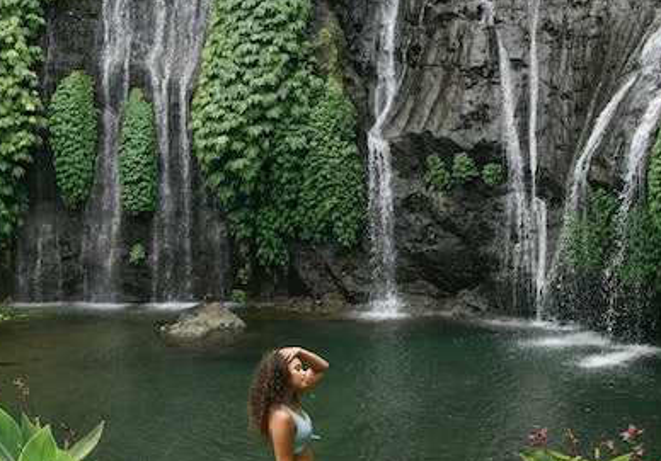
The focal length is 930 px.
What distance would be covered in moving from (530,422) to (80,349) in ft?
21.2

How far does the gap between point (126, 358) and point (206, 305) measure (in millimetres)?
1901

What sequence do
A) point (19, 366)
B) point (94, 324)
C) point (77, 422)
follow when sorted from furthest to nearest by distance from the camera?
point (94, 324)
point (19, 366)
point (77, 422)

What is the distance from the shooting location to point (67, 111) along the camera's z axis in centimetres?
1662

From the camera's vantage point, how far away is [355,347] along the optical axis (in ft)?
41.0

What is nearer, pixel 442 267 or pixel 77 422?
pixel 77 422

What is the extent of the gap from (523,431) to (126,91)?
1075 centimetres

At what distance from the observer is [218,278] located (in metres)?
16.4

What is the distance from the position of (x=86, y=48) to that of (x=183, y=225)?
11.9 feet

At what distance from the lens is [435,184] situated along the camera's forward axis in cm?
1502

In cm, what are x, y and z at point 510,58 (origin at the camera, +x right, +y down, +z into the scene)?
(293, -280, 1496)

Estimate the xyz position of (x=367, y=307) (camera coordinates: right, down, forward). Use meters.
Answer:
(0.63, 1.26, 15.47)

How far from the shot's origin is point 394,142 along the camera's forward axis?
15.5 meters

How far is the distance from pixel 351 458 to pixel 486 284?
6919mm

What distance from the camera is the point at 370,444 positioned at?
339 inches

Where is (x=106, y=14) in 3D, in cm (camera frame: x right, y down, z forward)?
(-393, -386, 1726)

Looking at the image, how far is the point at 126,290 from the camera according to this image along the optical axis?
1666 centimetres

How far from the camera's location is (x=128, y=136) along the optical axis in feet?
54.5

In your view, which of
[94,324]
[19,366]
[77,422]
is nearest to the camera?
[77,422]

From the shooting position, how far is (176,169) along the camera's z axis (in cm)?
1664

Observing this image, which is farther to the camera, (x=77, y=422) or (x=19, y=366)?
(x=19, y=366)

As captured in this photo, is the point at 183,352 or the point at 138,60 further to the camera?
the point at 138,60

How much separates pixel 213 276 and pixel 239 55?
380 cm
